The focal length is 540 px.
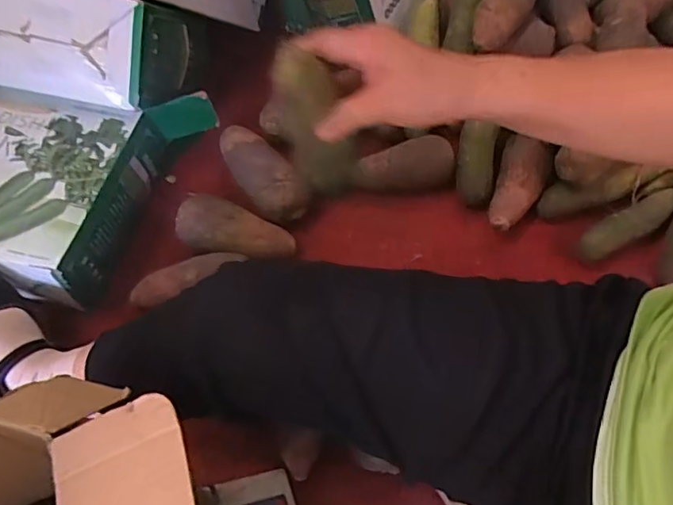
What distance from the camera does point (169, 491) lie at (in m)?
0.282

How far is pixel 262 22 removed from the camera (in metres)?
0.952

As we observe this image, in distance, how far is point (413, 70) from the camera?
363 mm

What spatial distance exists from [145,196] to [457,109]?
0.558 m

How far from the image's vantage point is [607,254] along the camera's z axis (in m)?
0.755

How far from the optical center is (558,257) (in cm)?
78.3

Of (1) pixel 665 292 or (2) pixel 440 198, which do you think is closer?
(1) pixel 665 292

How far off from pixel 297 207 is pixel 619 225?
1.534ft

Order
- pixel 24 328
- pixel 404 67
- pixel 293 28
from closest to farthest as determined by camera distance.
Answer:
pixel 404 67
pixel 24 328
pixel 293 28

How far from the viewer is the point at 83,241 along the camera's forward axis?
0.708m

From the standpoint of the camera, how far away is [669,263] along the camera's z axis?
29.09 inches

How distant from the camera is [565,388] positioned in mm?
371

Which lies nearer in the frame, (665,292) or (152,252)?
(665,292)

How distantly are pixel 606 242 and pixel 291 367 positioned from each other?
566mm

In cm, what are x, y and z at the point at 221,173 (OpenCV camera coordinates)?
(-19.1, -13.1, 89.5)

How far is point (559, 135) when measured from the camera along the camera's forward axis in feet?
1.245

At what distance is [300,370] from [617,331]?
231mm

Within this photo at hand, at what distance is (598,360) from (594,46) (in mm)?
663

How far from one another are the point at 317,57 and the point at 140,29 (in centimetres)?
42.9

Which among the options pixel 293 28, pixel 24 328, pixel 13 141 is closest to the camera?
pixel 24 328

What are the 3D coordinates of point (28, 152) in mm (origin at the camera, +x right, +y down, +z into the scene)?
(-412, -134, 730)

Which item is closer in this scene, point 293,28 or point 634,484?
point 634,484

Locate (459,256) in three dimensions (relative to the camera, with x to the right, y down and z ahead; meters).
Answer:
(0.184, 0.006, 0.799)
